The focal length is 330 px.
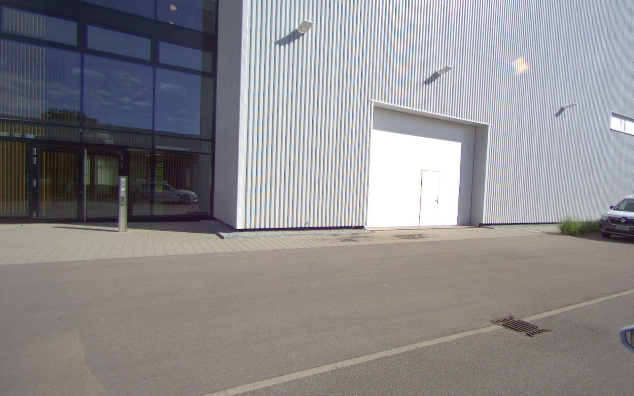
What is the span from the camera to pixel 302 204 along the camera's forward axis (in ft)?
34.0

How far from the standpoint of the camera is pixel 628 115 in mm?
21176

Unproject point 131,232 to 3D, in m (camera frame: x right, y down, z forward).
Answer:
(-5.11, 0.83, 8.85)

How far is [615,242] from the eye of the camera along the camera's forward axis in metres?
11.3

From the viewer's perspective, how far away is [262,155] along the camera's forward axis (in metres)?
9.59

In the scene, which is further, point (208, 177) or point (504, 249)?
point (208, 177)

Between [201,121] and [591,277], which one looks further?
[201,121]

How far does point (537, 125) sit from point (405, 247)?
12.6 meters

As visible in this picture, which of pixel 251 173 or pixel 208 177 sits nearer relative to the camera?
pixel 251 173

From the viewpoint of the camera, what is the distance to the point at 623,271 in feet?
23.5

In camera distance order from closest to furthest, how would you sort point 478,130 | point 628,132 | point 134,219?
point 134,219, point 478,130, point 628,132

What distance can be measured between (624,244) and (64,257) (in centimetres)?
1561

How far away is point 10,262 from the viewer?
5.42 meters

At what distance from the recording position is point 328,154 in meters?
10.7

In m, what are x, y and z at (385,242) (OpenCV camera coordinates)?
(1.83, 1.12, 8.97)

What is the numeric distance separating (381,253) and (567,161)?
1634 centimetres

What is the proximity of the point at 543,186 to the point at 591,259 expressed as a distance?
10056 millimetres

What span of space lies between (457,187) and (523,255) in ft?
22.0

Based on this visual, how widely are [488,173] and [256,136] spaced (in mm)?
10893

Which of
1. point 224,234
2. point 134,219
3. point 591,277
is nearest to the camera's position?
point 591,277

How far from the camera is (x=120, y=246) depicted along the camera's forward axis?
6998mm

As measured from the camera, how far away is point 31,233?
794 cm

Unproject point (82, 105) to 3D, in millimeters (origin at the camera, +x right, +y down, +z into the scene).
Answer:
(-7742, -2977, 10634)
